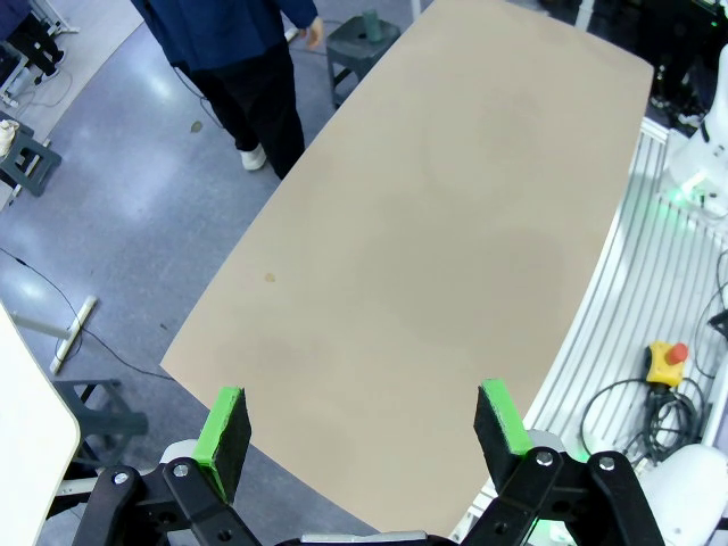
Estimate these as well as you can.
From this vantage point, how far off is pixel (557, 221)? About 68.5 centimetres.
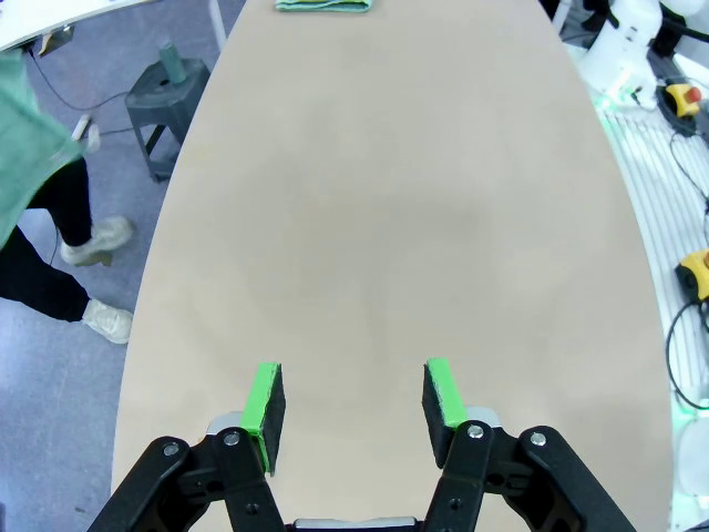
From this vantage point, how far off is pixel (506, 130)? About 48.9 centimetres.
